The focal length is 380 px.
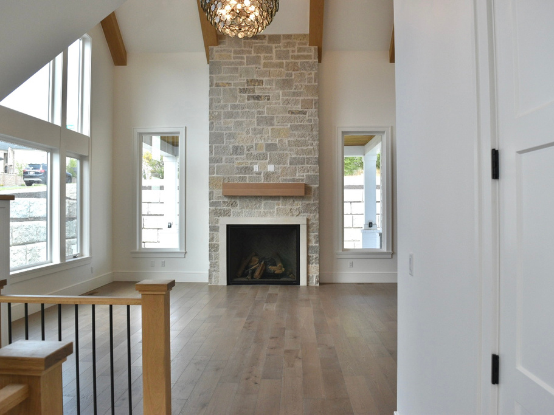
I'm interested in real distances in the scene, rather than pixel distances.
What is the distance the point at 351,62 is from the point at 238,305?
14.5 feet

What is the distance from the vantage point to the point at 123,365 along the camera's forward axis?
9.89 feet

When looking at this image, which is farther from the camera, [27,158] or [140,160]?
[140,160]

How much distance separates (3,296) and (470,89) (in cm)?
252

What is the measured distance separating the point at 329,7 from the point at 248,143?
2496 millimetres

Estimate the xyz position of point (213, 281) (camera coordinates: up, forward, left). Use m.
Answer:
(-1.20, 6.18, 1.03)

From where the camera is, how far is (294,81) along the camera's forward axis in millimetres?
6131

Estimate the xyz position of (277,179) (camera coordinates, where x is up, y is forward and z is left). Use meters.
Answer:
(0.45, 6.08, 0.00)

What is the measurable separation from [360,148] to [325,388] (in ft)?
15.6

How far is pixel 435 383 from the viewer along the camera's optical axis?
1507 millimetres

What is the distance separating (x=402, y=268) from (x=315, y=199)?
4116 mm

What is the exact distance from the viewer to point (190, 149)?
646 centimetres

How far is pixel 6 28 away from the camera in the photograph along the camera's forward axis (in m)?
2.20

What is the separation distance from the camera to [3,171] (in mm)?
4339

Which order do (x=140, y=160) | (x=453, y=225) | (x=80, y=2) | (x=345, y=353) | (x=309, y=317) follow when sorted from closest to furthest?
(x=453, y=225)
(x=80, y=2)
(x=345, y=353)
(x=309, y=317)
(x=140, y=160)

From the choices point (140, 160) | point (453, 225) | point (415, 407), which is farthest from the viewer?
point (140, 160)

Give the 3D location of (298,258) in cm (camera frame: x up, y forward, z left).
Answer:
(-83, 615, -35)

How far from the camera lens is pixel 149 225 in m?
6.57

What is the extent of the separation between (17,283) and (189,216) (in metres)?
2.67

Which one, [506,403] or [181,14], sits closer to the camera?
[506,403]

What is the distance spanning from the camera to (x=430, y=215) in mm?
1584

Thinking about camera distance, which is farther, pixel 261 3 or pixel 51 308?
pixel 51 308

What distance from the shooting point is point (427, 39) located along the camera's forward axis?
160cm
